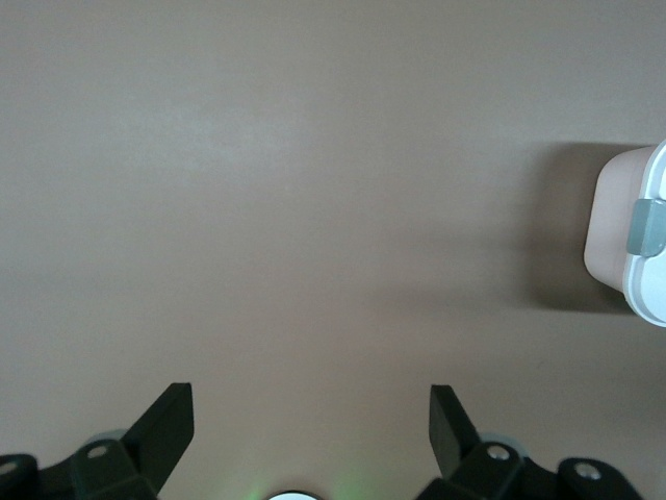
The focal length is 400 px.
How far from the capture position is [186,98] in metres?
0.587

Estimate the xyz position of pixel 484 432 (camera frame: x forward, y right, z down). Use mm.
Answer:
(672, 249, 299)

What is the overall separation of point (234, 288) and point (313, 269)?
129 millimetres

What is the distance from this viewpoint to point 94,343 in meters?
0.656

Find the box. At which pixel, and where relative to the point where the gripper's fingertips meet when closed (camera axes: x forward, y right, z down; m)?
(624, 240), offset (0.336, 0.372, -0.080)

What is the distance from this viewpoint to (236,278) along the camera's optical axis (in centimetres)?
63.3

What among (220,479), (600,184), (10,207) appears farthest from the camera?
(220,479)

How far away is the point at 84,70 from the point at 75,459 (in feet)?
2.131

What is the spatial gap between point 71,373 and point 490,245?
0.712 metres

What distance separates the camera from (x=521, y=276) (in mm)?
625

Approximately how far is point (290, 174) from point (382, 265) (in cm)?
19.6

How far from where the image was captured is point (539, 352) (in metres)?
0.646

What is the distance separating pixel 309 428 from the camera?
26.62 inches

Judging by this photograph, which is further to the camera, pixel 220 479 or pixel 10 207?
pixel 220 479

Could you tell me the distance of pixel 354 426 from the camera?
2.212 ft

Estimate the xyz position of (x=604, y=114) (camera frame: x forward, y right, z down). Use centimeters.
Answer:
(58.1, 38.9, -20.4)

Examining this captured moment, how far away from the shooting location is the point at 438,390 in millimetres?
153

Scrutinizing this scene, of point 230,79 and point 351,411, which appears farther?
point 351,411
